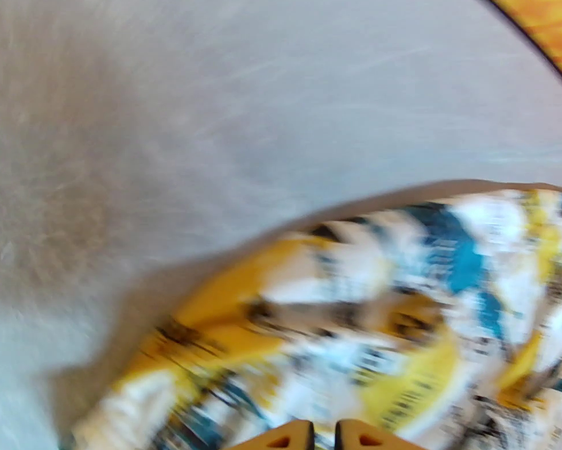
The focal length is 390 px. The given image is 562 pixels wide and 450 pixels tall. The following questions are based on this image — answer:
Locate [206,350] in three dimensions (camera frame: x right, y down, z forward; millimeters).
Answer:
(-26, 42, 124)

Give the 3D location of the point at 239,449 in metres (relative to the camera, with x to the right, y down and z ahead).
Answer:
(-0.010, 0.047, 0.070)

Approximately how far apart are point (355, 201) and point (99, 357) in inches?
4.99

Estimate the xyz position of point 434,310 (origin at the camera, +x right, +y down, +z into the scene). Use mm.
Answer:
(79, 44, 186)

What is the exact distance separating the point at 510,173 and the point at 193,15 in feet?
0.804

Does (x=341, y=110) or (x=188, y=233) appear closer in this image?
(x=188, y=233)

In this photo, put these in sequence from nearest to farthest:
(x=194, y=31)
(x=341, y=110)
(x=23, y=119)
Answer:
(x=23, y=119) < (x=194, y=31) < (x=341, y=110)

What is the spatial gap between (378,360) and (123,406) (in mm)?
109

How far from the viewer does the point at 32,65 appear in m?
0.103

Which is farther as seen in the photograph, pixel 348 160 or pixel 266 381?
pixel 348 160

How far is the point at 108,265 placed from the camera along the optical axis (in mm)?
121

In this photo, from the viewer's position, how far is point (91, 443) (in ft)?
0.341

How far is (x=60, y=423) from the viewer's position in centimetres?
10.9

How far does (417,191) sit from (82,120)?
0.163 m

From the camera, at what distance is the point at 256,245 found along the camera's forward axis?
0.150m

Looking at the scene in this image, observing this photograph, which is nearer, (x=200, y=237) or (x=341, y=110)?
(x=200, y=237)

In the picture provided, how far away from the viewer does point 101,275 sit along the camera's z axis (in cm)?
12.0

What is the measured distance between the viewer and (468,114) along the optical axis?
0.222m

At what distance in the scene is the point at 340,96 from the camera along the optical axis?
0.169 meters

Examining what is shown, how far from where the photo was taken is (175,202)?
133 mm

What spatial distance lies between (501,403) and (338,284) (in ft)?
0.591

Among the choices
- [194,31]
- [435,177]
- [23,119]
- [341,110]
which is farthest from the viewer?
[435,177]

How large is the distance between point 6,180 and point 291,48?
126 millimetres
